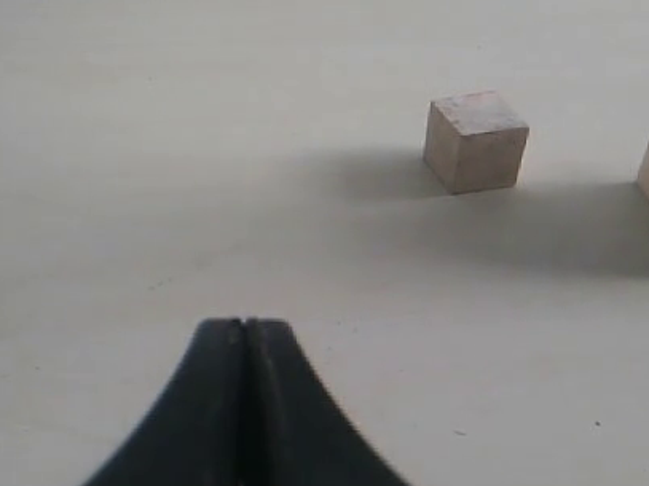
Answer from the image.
TCP lateral offset to the tiny cube: 122mm right
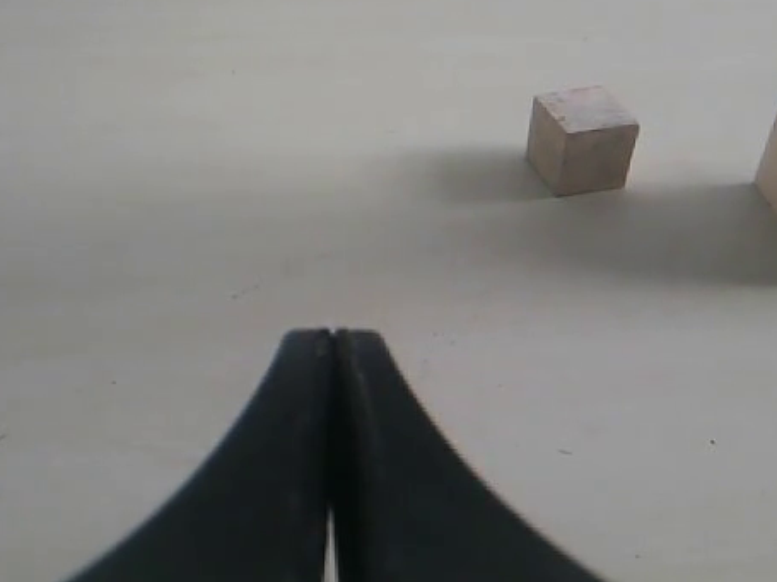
TCP lateral offset to the tiny cube: 122mm right
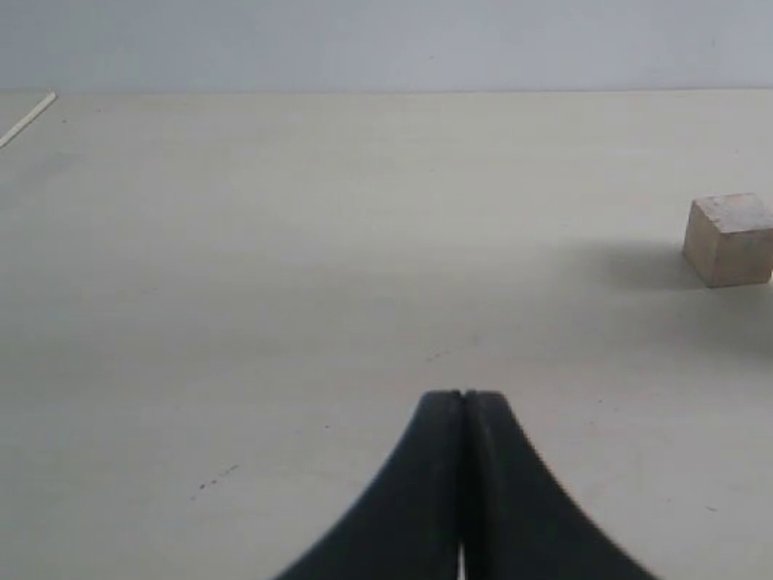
TCP lateral offset to the tiny cube at 734,239: 153mm right
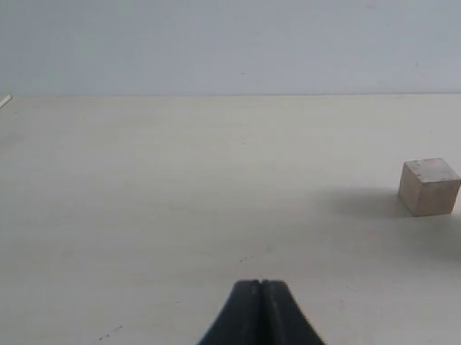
TCP lateral offset to the tiny pale wood cube: 155mm right
